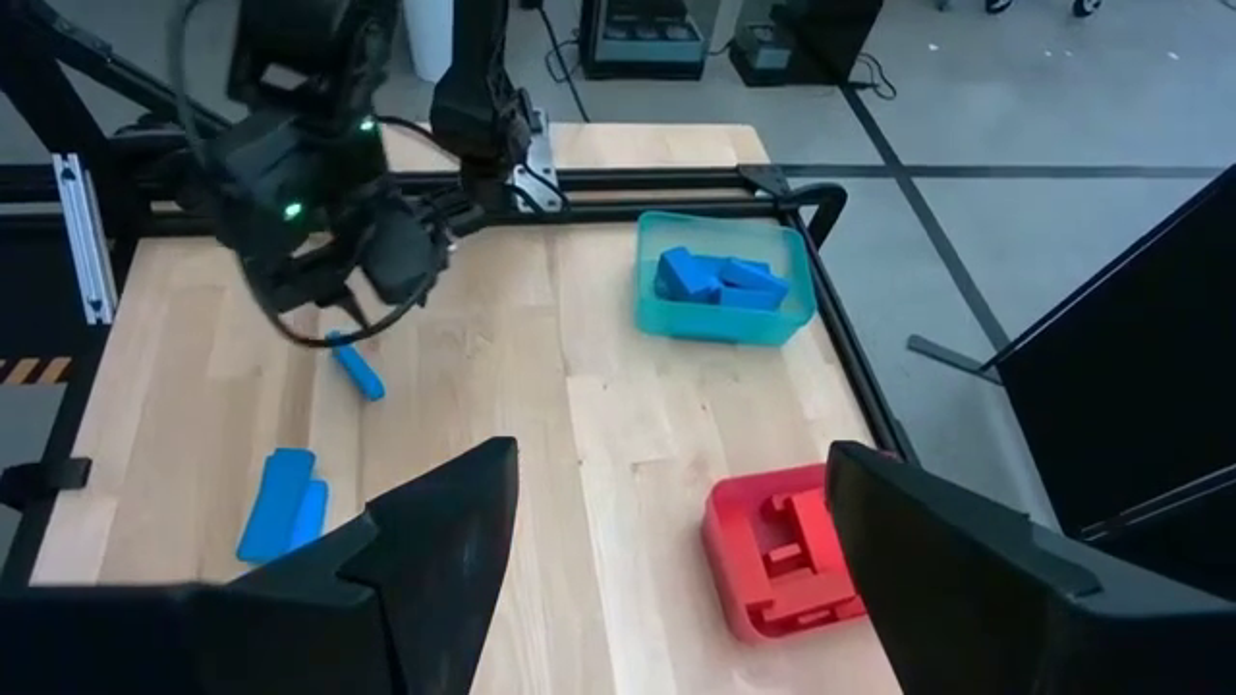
**Question:** Imagine someone sliding the blue block at (367, 379) over to the teal bin at (765, 242). Right or left, in the image?
**Answer:** Right.

**Question:** Across the image, toward the blue block at (367, 379), which way does the red block at (786, 591) need to go? Left or right?
**Answer:** Left.

**Question:** Is the width of the teal bin at (765, 242) over 4 in? Return a boolean.
**Answer:** True

**Question:** Answer down or up: on screen, which way is the teal bin at (765, 242) from the red block at (786, 591)?
**Answer:** Up.

**Question:** Is the red block at (786, 591) closer to the camera than the teal bin at (765, 242)? Answer closer if so, farther if not.
**Answer:** Closer.

**Question:** If the robot picked up the blue block at (367, 379), which way would it have to carry it in the image to reach the red block at (786, 591), down or up?
**Answer:** Down.

